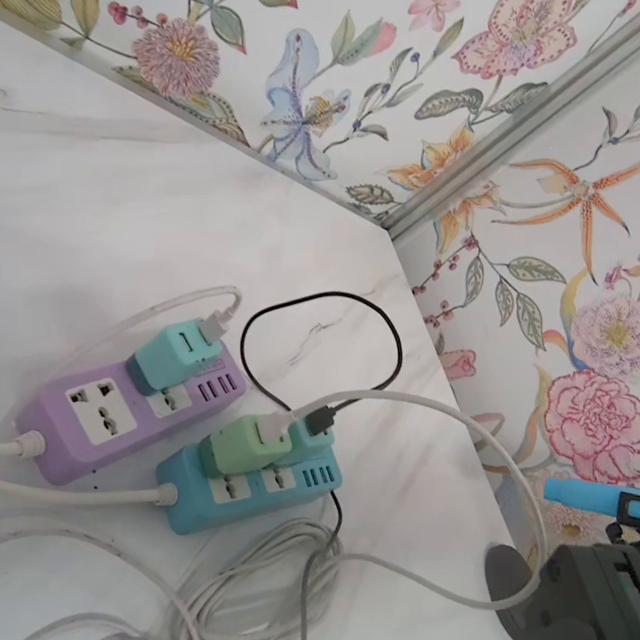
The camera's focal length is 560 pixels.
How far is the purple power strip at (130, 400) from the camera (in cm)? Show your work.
True size ~ 5.2 cm
Opposite edges: (112, 363), (150, 443)
Size in the image = sqrt((150 - 112)**2 + (443 - 363)**2) = 89 px
Depth = focal length * true size / size in the image = 560 * 5.2 / 89 = 32.7 cm
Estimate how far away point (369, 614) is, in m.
0.474
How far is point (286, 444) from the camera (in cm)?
36.5
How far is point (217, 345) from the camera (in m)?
0.356
